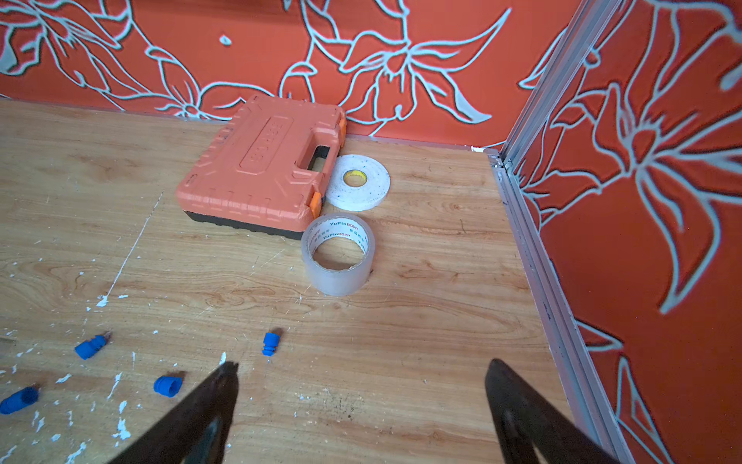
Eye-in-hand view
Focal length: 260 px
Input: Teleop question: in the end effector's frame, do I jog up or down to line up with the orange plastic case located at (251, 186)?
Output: down
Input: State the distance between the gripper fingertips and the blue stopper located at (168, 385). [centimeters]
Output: 27.1
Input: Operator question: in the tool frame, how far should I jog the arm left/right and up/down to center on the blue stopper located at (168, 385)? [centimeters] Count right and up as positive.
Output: [-19.4, -15.9]
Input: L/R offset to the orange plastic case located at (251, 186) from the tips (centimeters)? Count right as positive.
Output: -16.2
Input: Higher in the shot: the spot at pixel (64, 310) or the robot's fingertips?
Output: the spot at pixel (64, 310)
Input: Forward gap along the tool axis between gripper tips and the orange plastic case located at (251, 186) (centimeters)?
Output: 29.1
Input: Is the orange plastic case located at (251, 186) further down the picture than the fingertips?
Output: no
